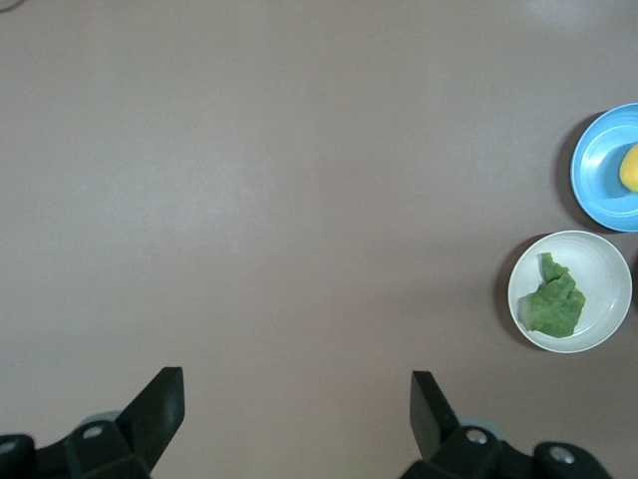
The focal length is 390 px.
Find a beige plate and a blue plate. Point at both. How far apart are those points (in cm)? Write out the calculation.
Beige plate: at (603, 279), depth: about 62.6 cm
Blue plate: at (596, 180), depth: about 61.0 cm
Offset across the image: about 16.2 cm
Depth offset = 62.6 - 61.0 = 1.6 cm
Straight-line distance = sqrt(offset across the image^2 + depth offset^2) = sqrt(16.2^2 + 1.6^2) = 16.3 cm
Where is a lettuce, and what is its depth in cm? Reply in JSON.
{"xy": [555, 297], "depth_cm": 60.6}
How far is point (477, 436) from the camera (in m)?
0.104
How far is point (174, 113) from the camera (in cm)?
60.7
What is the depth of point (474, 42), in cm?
60.0
